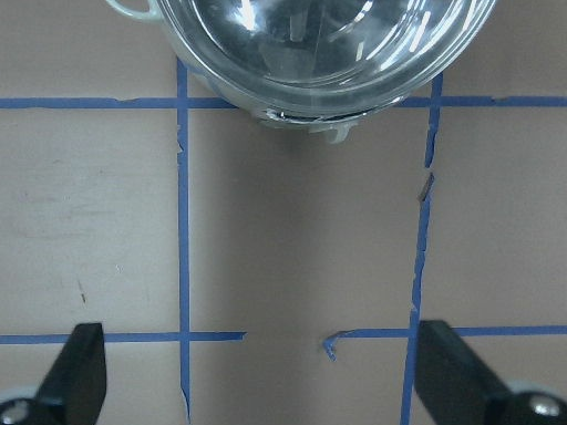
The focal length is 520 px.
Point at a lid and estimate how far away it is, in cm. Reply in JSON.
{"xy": [312, 39], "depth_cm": 42.9}
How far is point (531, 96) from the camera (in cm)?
49.3
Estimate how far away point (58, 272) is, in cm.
52.0
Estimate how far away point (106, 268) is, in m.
0.520
